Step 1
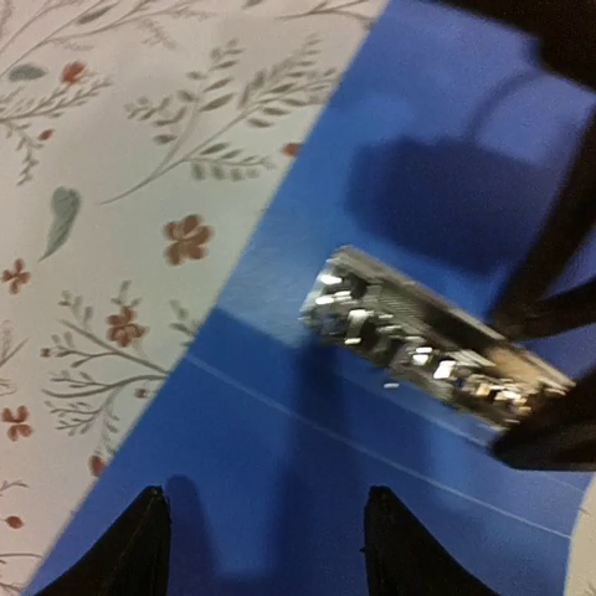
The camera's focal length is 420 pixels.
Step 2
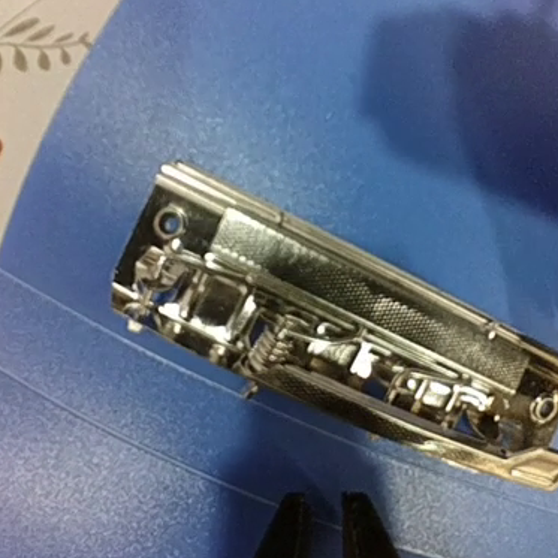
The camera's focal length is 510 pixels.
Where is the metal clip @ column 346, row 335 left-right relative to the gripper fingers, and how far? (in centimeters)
Maybe 0.4 centimetres right.

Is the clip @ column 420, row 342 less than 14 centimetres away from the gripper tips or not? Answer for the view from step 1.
yep

